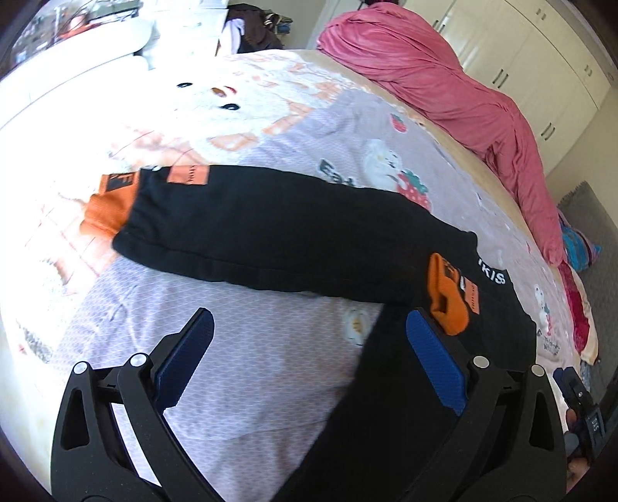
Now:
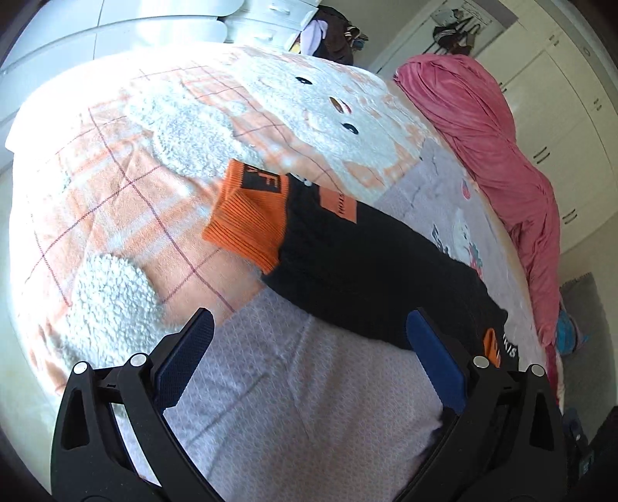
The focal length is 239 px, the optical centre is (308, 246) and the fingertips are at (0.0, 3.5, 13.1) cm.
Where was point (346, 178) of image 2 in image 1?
[207, 151]
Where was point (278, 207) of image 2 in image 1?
[129, 195]
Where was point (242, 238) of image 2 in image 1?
[98, 224]
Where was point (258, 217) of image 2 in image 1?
[110, 207]
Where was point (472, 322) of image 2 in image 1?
[409, 252]
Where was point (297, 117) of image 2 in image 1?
[168, 119]
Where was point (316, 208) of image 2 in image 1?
[161, 185]
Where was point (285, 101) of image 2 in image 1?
[159, 110]
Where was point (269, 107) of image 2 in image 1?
[143, 122]
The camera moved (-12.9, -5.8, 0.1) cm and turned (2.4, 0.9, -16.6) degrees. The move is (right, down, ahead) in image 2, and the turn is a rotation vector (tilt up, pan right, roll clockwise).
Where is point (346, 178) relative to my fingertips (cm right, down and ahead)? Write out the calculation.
Same point in image 1: (207, 151)
Lens distortion: too large to triangulate
Estimated depth ~ 25.2 cm
Right of the camera ~ 4.1 cm
Down from the camera ~ -7.5 cm
From the fingertips = (right, down, depth) - fingertips = (4.1, -7.5, 25.2) - (0.0, 3.5, 13.1) = (4.1, -11.0, 12.1) cm
Would closing now pinch that exact spot? no
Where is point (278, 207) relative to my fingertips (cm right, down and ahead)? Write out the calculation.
Same point in image 1: (129, 195)
Lens distortion: too large to triangulate
Estimated depth ~ 17.3 cm
Right of the camera = (x - centre x) * depth / focal length = (278 - 308) * 17.3 / 239 = -2.2 cm
Down from the camera = (y - centre y) * depth / focal length = (207 - 246) * 17.3 / 239 = -2.8 cm
From the fingertips = (right, down, depth) - fingertips = (-2.2, -2.8, 17.3) - (0.0, 3.5, 13.1) = (-2.2, -6.3, 4.2) cm
Would closing now pinch that exact spot? no
